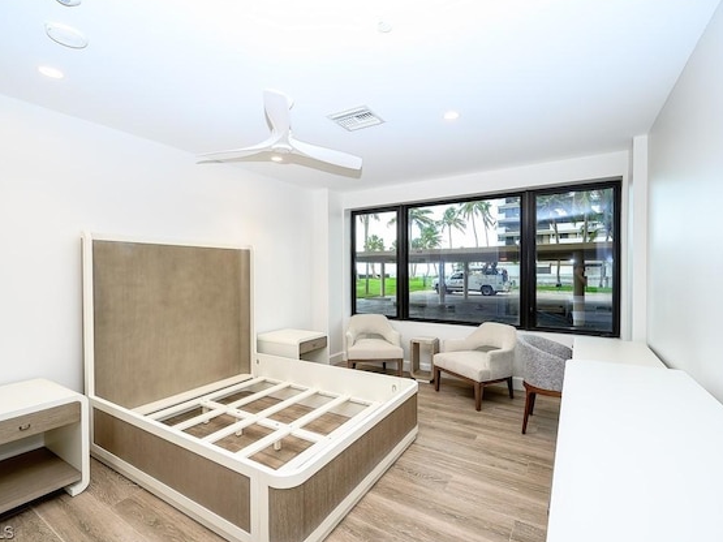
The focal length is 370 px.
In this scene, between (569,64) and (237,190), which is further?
(237,190)

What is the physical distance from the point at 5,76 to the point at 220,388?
9.41 feet

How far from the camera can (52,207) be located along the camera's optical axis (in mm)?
2592

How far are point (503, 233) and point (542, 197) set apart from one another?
1.91ft

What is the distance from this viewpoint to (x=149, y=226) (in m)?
3.24

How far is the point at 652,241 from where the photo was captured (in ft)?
9.98

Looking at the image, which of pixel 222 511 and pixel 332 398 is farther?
pixel 332 398

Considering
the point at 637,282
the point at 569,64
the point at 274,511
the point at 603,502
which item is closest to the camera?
the point at 603,502

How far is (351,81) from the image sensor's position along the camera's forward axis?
7.36ft

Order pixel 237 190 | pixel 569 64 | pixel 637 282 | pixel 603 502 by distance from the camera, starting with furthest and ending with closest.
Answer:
pixel 237 190, pixel 637 282, pixel 569 64, pixel 603 502

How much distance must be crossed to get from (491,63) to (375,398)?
101 inches

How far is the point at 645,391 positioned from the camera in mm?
1707

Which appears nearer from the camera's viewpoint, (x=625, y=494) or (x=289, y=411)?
(x=625, y=494)

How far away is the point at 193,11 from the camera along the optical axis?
1.61 m

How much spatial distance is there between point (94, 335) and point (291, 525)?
2.11 metres

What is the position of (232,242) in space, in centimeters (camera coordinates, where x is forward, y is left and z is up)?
(398, 144, 31)

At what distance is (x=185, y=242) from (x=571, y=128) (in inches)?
138

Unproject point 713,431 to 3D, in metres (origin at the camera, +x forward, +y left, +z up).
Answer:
(1.28, -1.16, -0.53)

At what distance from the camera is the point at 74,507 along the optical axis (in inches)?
80.5

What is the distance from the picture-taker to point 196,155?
3.60 m

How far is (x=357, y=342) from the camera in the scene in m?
4.75

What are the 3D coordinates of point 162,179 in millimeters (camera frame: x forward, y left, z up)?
(3334, 1879, 861)

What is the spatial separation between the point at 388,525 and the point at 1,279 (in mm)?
2902
